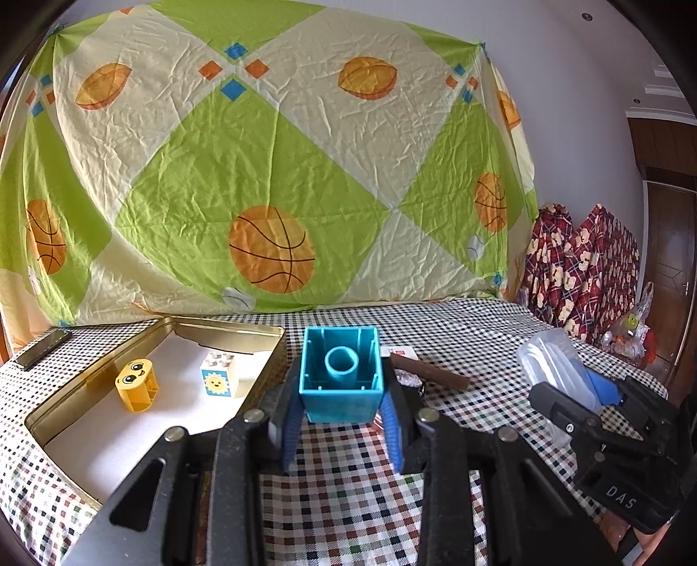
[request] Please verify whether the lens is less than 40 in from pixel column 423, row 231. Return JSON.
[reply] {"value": true}
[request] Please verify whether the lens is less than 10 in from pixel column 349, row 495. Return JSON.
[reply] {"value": true}
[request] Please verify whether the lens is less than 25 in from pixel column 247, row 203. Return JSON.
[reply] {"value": true}
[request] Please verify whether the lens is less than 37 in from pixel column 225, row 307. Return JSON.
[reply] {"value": true}
